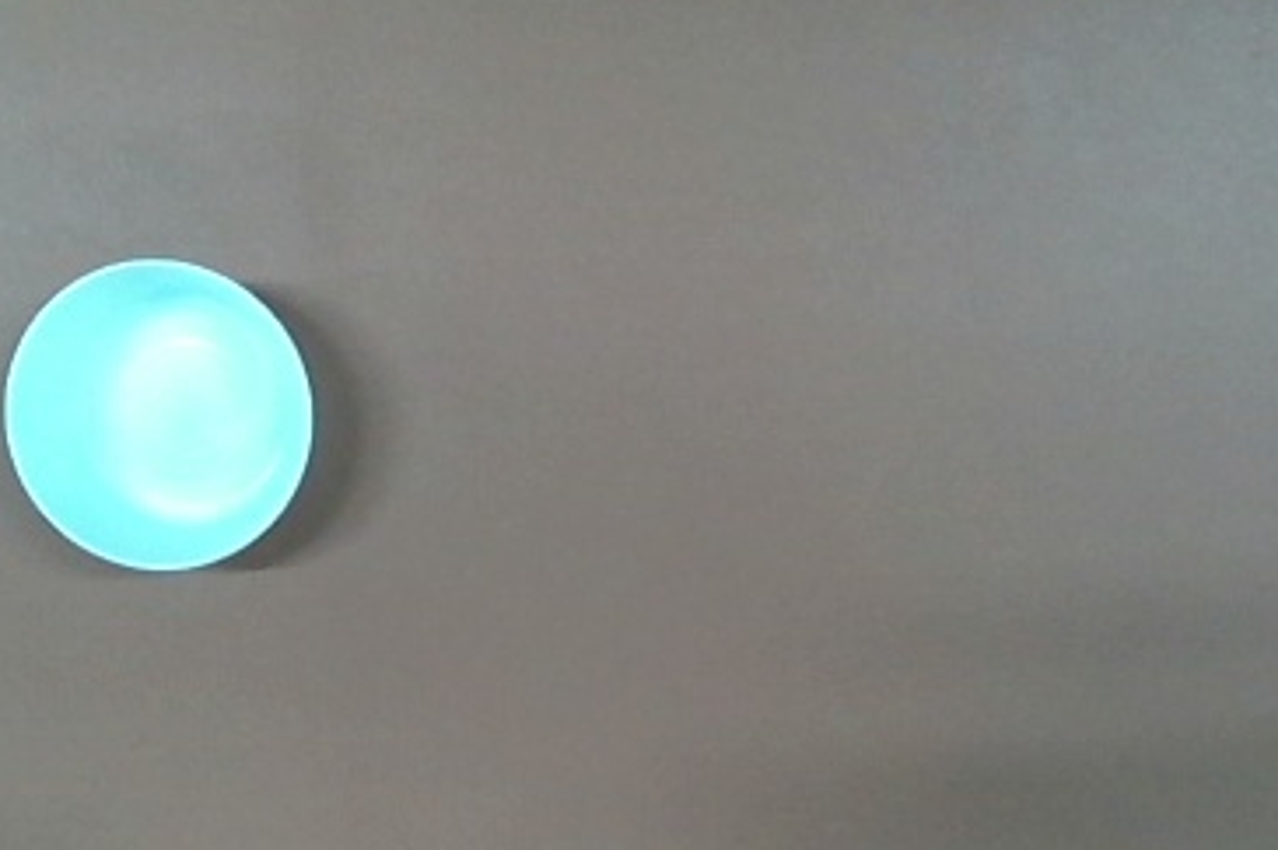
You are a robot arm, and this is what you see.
the blue bowl width (real) (millimetres): 120
